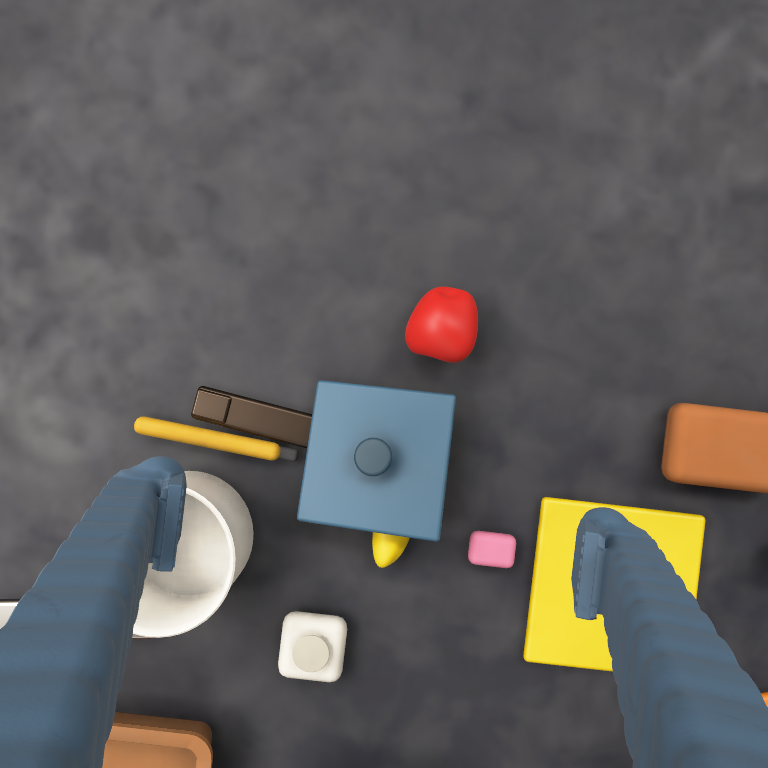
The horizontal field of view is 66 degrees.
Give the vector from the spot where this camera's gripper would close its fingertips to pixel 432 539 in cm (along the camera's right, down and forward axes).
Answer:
(3.7, 3.9, 12.7)

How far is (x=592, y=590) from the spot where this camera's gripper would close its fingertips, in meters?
0.102

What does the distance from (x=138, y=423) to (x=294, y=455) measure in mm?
122

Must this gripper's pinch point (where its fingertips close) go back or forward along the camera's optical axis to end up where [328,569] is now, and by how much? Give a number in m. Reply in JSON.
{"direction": "forward", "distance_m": 0.170}

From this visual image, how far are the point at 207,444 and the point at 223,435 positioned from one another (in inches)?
0.54

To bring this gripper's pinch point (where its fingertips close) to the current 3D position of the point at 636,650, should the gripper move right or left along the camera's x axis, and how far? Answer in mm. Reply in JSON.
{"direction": "right", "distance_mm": 66}

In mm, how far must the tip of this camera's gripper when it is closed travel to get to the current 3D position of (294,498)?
184

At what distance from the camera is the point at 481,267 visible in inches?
18.36

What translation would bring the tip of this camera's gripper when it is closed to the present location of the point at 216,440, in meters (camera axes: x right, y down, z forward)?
(-0.126, -0.029, 0.157)

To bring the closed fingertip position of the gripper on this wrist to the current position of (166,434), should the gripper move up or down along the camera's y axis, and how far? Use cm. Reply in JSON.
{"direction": "up", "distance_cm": 3.4}

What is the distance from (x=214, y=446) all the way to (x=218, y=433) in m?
0.010

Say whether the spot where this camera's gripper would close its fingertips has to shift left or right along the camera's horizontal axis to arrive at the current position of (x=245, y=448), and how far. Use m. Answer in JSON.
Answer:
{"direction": "left", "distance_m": 0.104}

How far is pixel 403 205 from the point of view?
18.34 inches

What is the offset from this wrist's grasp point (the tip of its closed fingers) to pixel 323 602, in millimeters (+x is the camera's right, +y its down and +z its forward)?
(-46, 100, 170)

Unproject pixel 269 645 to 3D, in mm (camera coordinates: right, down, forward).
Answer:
(-90, 206, 464)

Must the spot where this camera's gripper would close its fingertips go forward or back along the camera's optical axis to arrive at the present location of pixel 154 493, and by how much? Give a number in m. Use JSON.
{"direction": "back", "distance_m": 0.045}

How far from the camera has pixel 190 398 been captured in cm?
46.4

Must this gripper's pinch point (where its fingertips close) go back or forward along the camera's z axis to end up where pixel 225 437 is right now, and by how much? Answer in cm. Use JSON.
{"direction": "forward", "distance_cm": 15.8}

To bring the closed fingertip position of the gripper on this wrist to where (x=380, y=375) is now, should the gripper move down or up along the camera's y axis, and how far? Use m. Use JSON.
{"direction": "up", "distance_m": 0.079}

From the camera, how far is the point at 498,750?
0.466 metres
